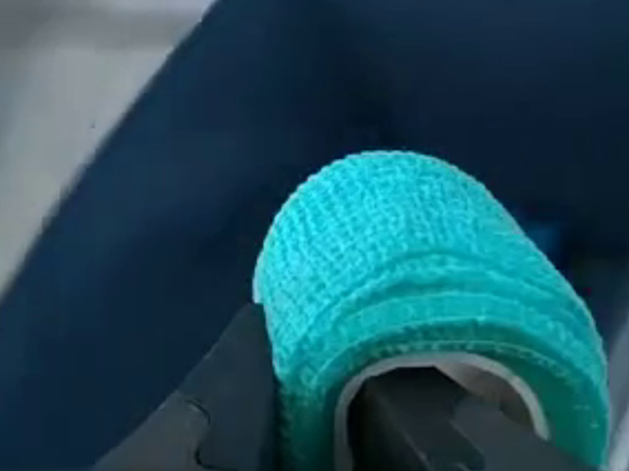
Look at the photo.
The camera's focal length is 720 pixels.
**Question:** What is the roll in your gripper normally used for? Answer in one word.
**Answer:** Wrapping

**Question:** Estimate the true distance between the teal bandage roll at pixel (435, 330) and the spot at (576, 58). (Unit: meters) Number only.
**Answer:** 0.327

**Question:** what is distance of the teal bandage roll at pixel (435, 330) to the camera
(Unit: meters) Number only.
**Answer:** 0.083

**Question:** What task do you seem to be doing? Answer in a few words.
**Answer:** Moving a roll over a dark blue container.

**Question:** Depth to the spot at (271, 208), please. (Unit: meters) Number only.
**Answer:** 0.476

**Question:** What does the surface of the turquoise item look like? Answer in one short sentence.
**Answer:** It has a crinkled, woven-looking texture.

